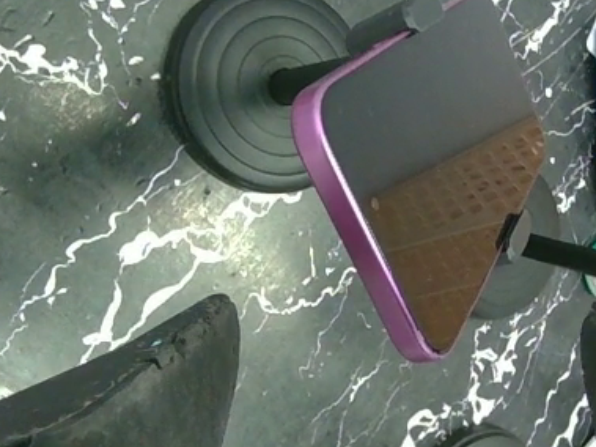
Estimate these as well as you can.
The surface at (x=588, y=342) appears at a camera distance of 5.2 in.
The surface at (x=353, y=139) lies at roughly 5.9 in from the camera.
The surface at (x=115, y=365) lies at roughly 4.3 in from the camera.
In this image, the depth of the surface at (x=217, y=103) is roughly 14.0 in.
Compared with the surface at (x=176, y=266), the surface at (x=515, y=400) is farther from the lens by 4.4 in.
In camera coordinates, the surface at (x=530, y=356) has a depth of 19.0 in.
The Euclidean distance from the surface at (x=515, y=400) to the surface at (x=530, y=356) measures 1.4 in.
